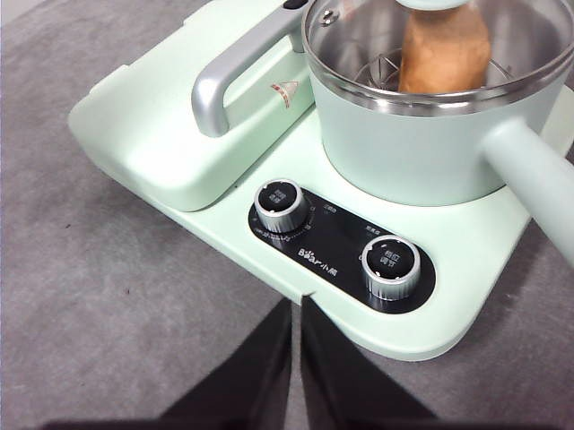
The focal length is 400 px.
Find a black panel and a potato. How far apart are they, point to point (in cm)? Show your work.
Black panel: at (336, 252), depth ≈ 26.1 cm
Potato: at (446, 53), depth ≈ 23.2 cm
Offset across the image ≈ 13.1 cm
Depth offset = 26.1 - 23.2 = 2.9 cm
Total distance = sqrt(offset across the image^2 + depth offset^2) = sqrt(13.1^2 + 2.9^2) = 13.4 cm
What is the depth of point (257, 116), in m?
0.31
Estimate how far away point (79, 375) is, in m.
0.30
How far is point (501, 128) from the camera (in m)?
0.21
